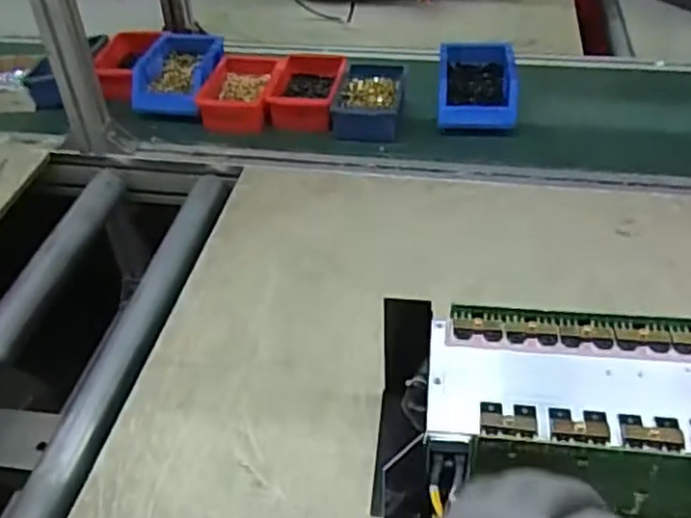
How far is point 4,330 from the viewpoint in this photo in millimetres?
738

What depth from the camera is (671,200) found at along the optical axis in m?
0.830

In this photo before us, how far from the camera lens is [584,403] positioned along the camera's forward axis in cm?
47.8

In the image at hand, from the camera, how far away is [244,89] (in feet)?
3.437

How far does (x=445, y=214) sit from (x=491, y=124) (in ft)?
0.626

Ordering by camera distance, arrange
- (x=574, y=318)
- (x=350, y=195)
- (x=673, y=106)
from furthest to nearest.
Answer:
(x=673, y=106) > (x=350, y=195) > (x=574, y=318)

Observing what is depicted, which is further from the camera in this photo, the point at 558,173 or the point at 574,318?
the point at 558,173

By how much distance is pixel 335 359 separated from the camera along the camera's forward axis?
67.5 cm

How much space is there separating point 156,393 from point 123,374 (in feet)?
0.240

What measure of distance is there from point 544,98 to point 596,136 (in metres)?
0.098

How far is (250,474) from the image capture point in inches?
22.90

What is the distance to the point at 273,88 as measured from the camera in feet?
3.261

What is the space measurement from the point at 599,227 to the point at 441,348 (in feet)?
1.230

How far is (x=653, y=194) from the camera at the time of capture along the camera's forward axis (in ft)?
2.759

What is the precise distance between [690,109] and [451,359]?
0.649 m

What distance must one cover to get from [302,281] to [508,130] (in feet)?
1.266

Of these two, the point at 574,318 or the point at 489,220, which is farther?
the point at 489,220

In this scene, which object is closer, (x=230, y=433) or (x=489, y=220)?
(x=230, y=433)

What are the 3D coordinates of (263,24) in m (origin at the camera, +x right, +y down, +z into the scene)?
(-0.153, -0.439, 1.286)

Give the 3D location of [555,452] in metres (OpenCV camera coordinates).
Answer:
(0.137, 0.126, 0.453)

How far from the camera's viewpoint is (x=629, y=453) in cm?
44.8

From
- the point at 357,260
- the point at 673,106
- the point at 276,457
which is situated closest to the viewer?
the point at 276,457

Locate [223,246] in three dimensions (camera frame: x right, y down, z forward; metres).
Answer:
(-0.141, -0.014, 0.790)
